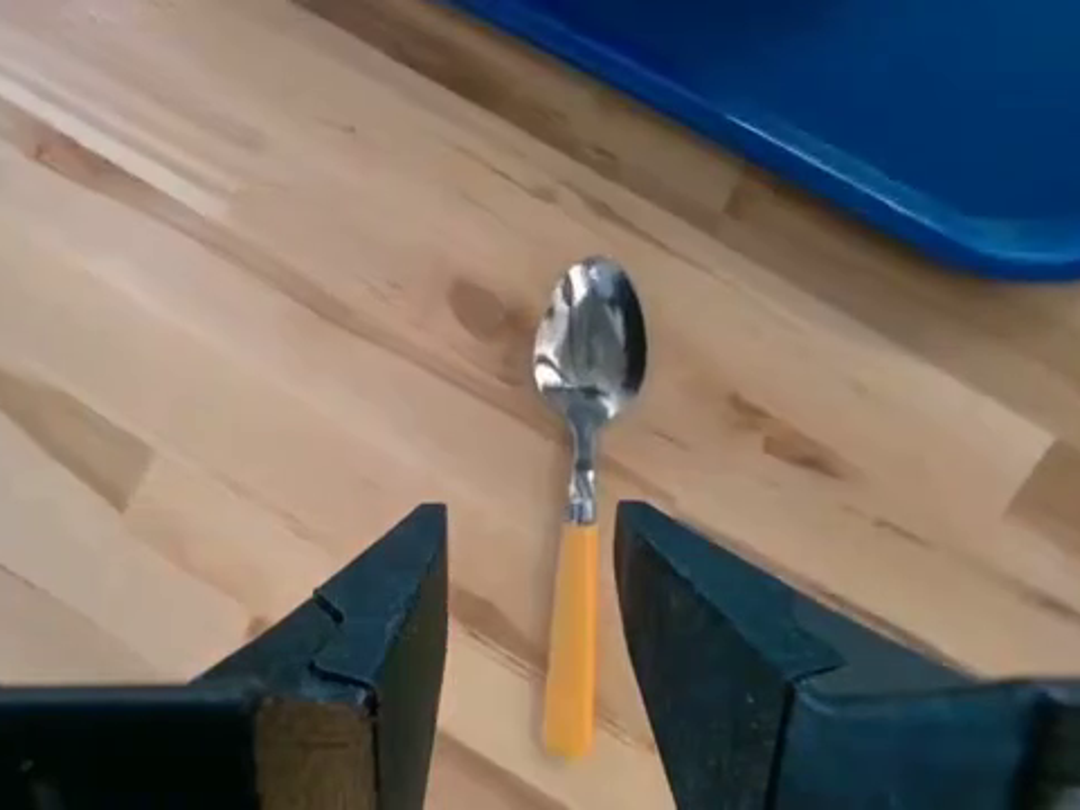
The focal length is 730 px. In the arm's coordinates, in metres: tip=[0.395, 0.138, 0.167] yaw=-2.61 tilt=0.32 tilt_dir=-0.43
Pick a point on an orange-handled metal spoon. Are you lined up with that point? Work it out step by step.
Orange-handled metal spoon: pixel (581, 484)
Spot straight below the gripper: (577, 412)
Error right in the picture: about 0.002 m
Error up in the picture: about -0.028 m
Picture right, in the arm's axes = (cos(yaw), sin(yaw)) = (cos(-2.61), sin(-2.61)) = (-0.862, -0.507)
Picture up, in the arm's axes = (-sin(yaw), cos(yaw)) = (0.507, -0.862)
Move = error right * picture right + error up * picture up = 0.002 * (-0.862, -0.507) + (-0.028) * (0.507, -0.862) = (-0.016, 0.023) m
Goal = tip + move = (0.395, 0.138) + (-0.016, 0.023) = (0.379, 0.161) m
Distance to move = sqrt((-0.016)^2 + 0.023^2) = 0.028 m
Lined up (within 0.02 m)? 0.028 >= 0.02, so no
